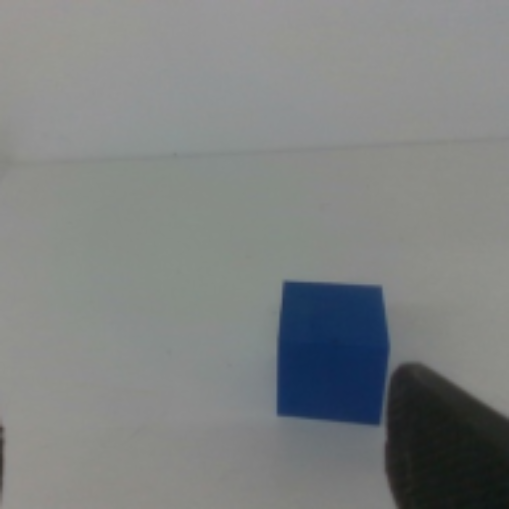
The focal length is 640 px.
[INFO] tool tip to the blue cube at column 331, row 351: 0.196 meters.
